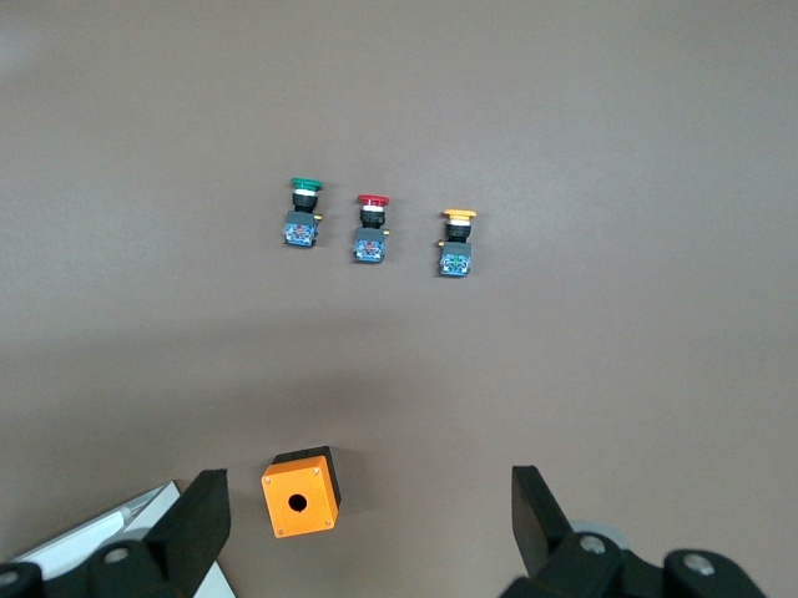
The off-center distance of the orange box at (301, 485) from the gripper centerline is 10.4cm left.
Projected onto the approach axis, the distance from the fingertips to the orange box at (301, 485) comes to 37.9cm.
